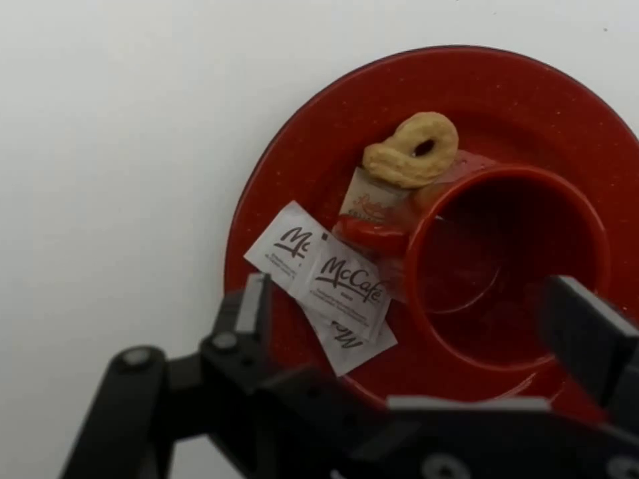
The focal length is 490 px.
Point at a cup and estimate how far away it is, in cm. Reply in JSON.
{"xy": [492, 230], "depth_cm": 28.4}
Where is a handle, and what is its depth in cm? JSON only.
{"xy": [382, 238], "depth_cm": 21.9}
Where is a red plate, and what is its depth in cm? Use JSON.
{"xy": [530, 118], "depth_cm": 27.1}
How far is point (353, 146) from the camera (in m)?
0.267
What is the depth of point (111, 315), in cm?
27.9
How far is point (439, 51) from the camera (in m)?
0.258
